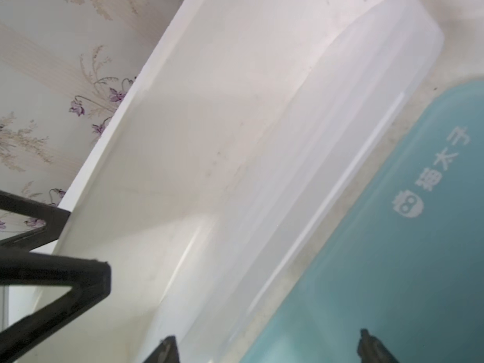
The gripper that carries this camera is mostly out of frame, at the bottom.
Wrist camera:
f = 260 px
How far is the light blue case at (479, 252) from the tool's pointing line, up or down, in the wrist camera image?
Should be 0.032 m up.
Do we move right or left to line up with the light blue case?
For the light blue case, it's right.
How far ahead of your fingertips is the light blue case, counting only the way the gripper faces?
0.013 m ahead.
